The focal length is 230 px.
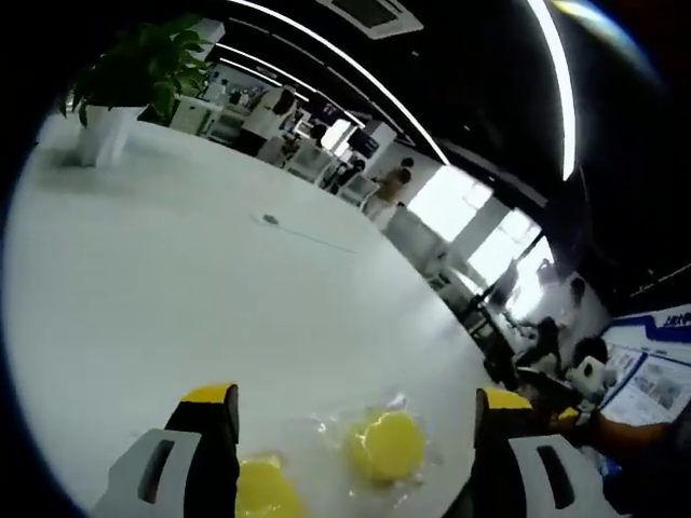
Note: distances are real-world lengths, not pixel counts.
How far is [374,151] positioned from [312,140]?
55.09 inches

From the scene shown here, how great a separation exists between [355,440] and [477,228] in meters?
5.160

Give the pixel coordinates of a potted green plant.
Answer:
(134,76)

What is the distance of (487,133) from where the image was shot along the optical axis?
2.651m

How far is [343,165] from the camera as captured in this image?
333.3cm

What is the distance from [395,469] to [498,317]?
0.945 m

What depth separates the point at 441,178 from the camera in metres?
5.113

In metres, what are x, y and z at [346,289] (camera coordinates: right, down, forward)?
(-0.021, 0.014, 0.437)

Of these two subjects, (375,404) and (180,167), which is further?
(180,167)

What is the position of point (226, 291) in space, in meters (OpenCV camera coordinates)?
(-0.156, 0.011, 0.241)

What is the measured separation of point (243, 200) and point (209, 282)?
29.4 cm

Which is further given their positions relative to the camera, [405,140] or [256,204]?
[405,140]

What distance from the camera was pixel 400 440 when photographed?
0.178 meters

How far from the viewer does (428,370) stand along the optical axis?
39.4 centimetres

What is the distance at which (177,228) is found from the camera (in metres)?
0.248

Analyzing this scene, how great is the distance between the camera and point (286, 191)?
684 mm

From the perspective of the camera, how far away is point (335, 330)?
32.3 cm

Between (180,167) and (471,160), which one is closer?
(180,167)
